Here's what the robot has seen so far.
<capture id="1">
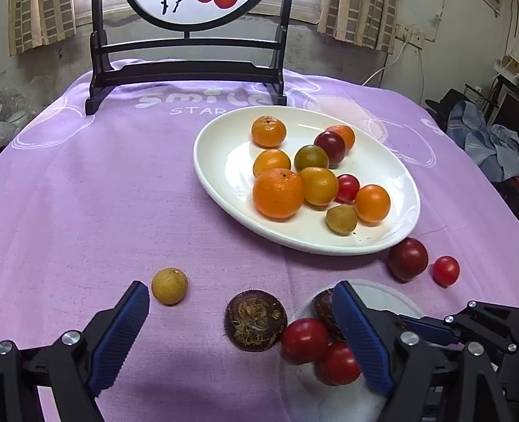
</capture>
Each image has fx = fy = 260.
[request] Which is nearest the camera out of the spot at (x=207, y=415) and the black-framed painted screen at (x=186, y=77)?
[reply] the spot at (x=207, y=415)
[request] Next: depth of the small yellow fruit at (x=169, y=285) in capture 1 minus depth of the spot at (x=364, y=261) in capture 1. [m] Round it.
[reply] -0.06 meters
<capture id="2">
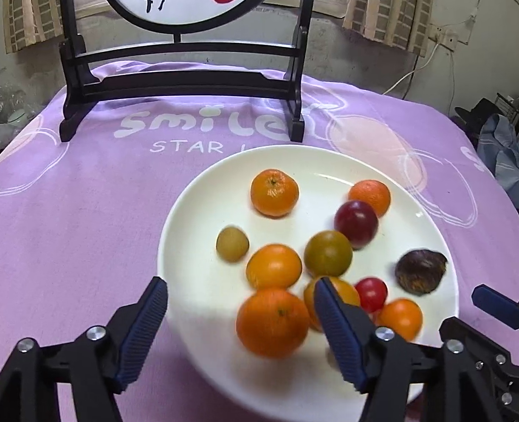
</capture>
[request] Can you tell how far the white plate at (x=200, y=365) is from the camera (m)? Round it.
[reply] 0.12 meters
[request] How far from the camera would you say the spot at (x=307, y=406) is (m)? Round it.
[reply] 0.12 meters
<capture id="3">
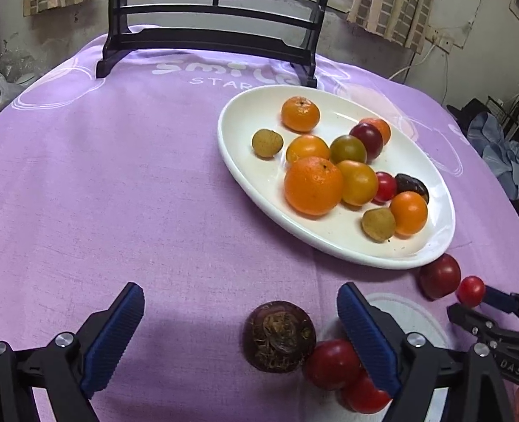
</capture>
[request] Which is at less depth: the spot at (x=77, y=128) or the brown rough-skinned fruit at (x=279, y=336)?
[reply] the brown rough-skinned fruit at (x=279, y=336)
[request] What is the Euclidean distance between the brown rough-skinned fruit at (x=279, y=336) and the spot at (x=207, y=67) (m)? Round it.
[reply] 0.39 meters
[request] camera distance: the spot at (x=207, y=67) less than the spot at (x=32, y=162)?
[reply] no
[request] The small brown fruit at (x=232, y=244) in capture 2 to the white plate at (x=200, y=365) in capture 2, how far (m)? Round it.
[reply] 0.09 meters
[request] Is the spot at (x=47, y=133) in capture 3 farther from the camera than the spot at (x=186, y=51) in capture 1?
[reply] no
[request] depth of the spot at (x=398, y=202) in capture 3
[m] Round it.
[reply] 0.20 meters
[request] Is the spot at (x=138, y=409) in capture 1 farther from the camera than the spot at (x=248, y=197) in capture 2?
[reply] no
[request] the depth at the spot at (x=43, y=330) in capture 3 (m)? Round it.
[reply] 0.11 meters
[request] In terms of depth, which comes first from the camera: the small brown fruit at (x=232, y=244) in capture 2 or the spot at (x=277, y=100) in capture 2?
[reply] the small brown fruit at (x=232, y=244) in capture 2
